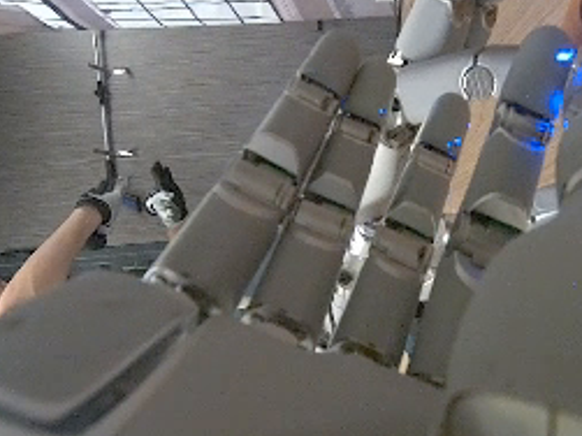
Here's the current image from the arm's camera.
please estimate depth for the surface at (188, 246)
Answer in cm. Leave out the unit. 10.4
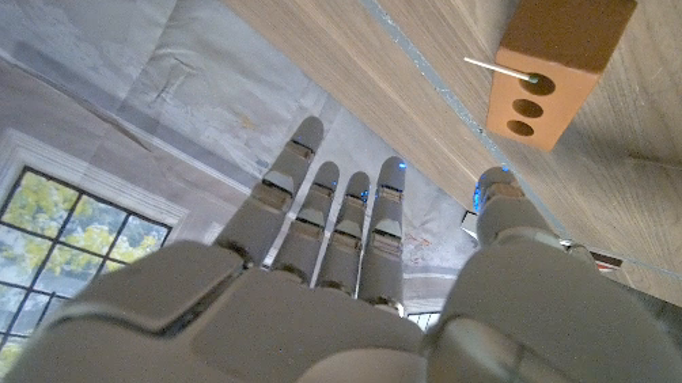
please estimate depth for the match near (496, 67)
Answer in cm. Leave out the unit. 18.8
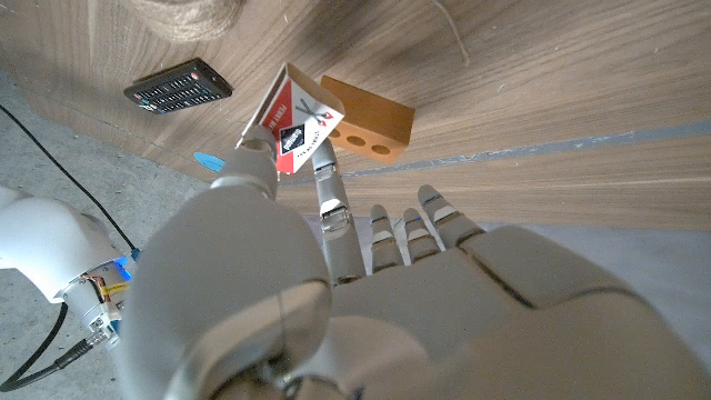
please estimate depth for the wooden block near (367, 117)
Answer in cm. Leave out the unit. 24.4
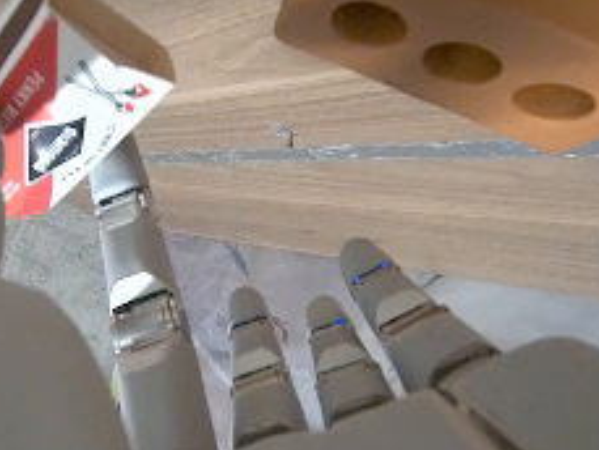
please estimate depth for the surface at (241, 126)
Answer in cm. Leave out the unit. 38.4
